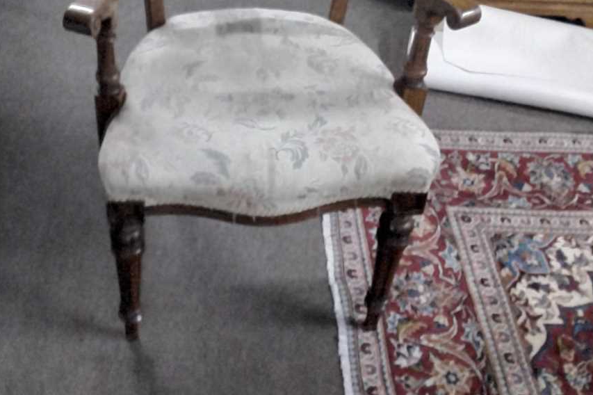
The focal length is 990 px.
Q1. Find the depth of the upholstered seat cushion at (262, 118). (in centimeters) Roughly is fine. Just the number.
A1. 162

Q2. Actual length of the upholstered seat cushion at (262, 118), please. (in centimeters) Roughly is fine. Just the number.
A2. 50

